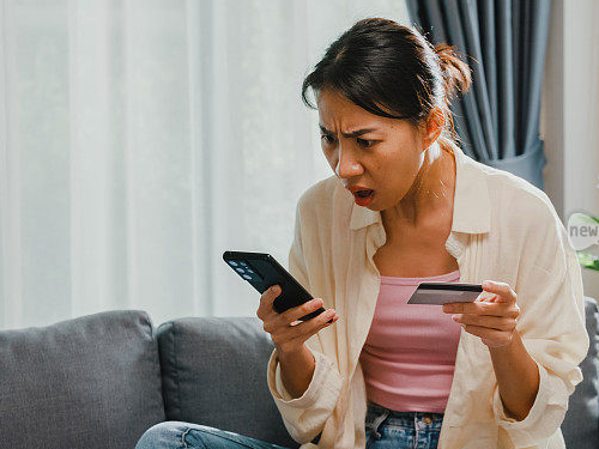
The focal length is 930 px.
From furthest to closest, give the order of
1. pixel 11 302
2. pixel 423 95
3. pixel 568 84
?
pixel 568 84, pixel 11 302, pixel 423 95

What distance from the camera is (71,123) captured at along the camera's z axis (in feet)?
7.58

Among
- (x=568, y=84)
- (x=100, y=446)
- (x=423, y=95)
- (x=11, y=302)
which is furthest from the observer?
(x=568, y=84)

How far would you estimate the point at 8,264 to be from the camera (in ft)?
7.49

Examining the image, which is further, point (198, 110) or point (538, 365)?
point (198, 110)

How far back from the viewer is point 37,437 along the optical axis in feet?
6.22

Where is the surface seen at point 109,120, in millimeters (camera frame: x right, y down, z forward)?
(-477, -262, 2377)

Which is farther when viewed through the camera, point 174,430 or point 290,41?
point 290,41

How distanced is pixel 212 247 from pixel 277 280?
3.24ft

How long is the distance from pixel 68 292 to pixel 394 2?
1222mm

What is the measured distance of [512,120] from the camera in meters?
2.74

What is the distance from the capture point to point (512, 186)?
1.73 m

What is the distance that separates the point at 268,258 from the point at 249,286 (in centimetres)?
111

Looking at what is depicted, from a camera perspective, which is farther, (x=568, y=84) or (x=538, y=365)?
(x=568, y=84)

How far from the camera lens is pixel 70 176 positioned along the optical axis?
2326 mm

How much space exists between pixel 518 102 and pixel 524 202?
3.89ft

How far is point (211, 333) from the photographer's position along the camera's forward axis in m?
2.10

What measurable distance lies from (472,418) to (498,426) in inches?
2.8

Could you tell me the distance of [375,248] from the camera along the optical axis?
1.79m

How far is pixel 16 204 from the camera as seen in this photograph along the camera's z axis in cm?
228

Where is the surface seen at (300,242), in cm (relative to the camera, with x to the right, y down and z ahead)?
(0, 4, 188)

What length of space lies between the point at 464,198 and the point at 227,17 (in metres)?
1.04

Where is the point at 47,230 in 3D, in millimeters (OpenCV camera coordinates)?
(-619, 15, 2331)
